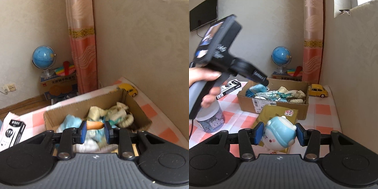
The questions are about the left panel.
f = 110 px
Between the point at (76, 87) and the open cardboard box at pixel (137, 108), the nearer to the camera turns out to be the open cardboard box at pixel (137, 108).
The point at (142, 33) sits three hundred one millimetres from the camera.
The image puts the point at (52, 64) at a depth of eight hundred seventy-five millimetres.
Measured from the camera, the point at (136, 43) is three hundred fifty millimetres away.
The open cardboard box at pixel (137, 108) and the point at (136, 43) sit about two hundred forty-nine millimetres from each other.
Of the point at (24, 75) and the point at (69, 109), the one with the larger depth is the point at (24, 75).
